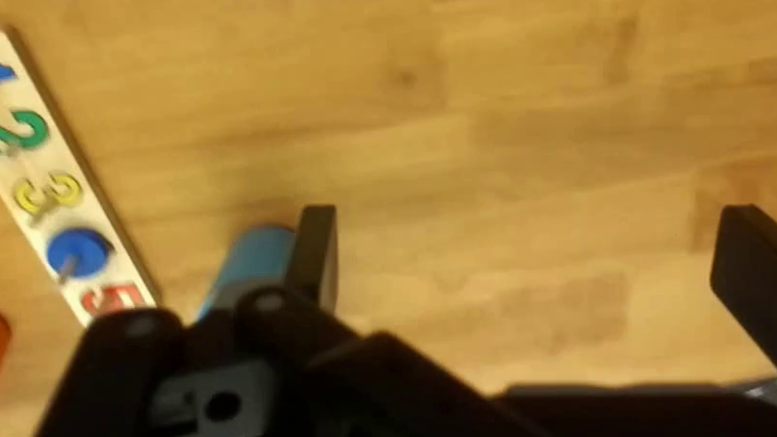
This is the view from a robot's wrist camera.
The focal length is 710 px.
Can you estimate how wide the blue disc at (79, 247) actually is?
roughly 0.040 m
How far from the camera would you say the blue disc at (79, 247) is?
roughly 0.457 m
